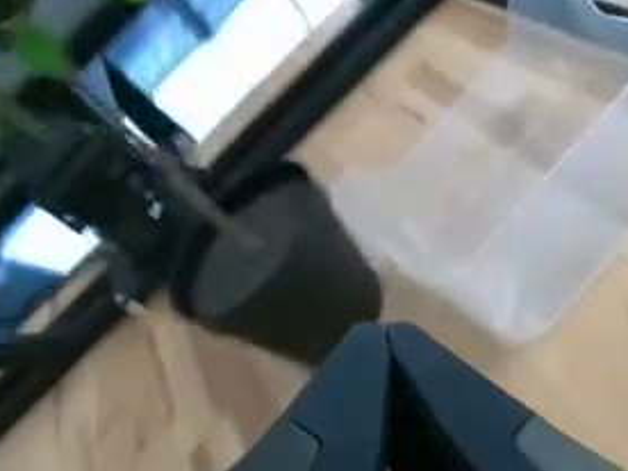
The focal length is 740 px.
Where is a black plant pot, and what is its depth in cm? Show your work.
Location: (285, 292)
Edges: (208, 327), (339, 225)
Apparent span = √((339 - 208)² + (327 - 225)²) = 166 px
True span ≈ 9.9 cm
Depth = focal length · true span / apparent span = 740 · 9.9 / 166 = 44.1 cm
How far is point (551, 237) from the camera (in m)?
0.43
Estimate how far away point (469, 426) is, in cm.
7.2
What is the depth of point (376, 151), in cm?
61.0
